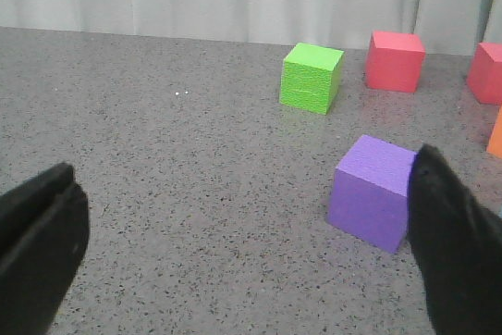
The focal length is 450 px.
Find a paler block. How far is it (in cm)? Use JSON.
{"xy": [311, 75], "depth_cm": 52.6}
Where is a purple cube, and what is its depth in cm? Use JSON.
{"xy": [368, 195], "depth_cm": 35.1}
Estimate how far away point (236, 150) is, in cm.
47.3
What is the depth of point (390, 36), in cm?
61.1
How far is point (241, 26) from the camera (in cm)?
72.1
